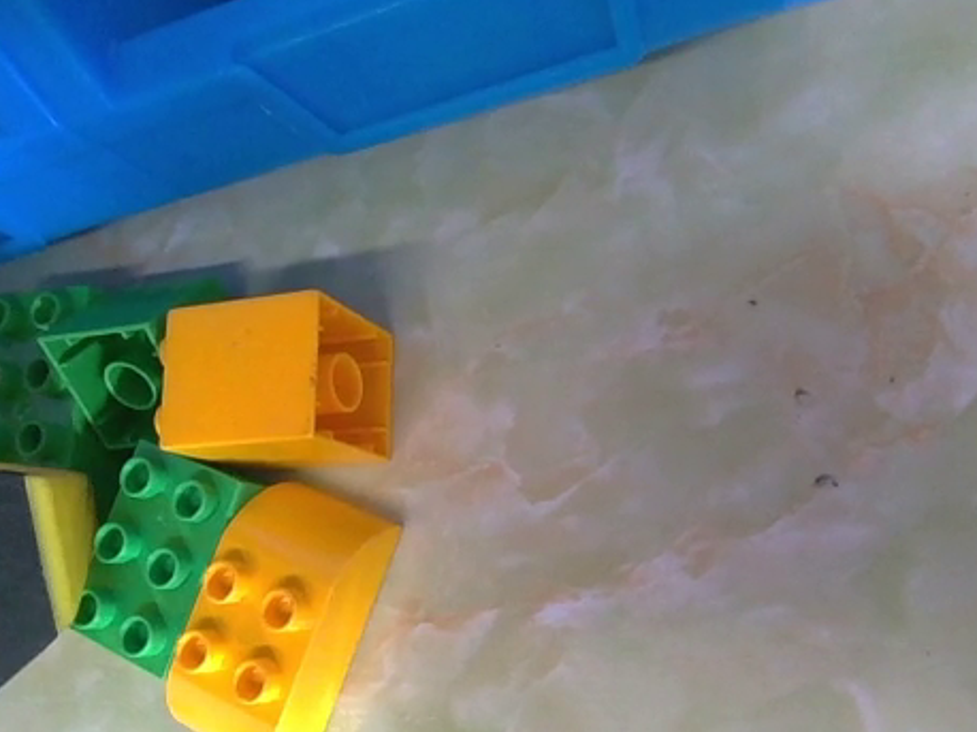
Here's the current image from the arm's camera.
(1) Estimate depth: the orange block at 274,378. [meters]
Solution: 0.172
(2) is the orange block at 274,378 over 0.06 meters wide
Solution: No.
